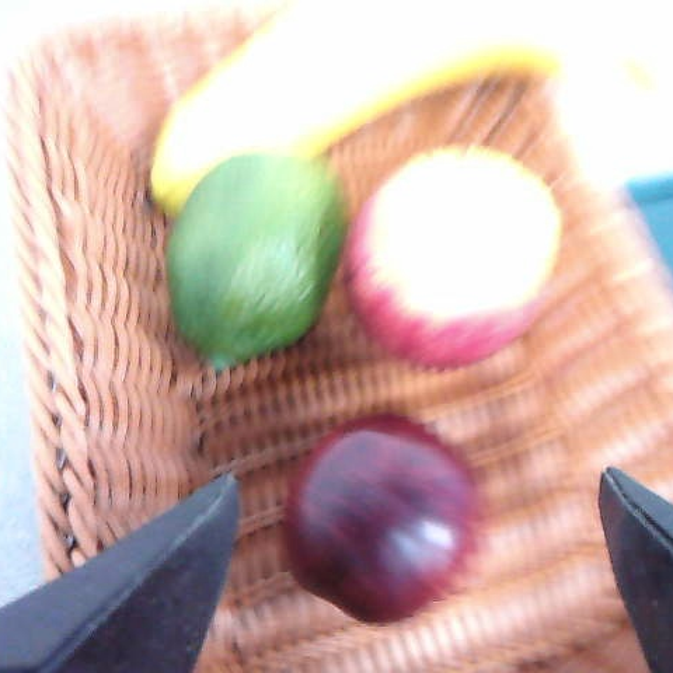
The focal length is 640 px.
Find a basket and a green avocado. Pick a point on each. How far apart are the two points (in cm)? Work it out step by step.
Basket: pixel (612, 382), depth: about 22.5 cm
Green avocado: pixel (260, 227), depth: about 20.7 cm
Gap across the image: about 13.0 cm
Depth gap = 22.5 - 20.7 = 1.8 cm
Total distance = sqrt(gap across the image^2 + depth gap^2) = sqrt(13.0^2 + 1.8^2) = 13.1 cm
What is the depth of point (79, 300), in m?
0.197
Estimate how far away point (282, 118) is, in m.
0.236
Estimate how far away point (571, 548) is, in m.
0.230
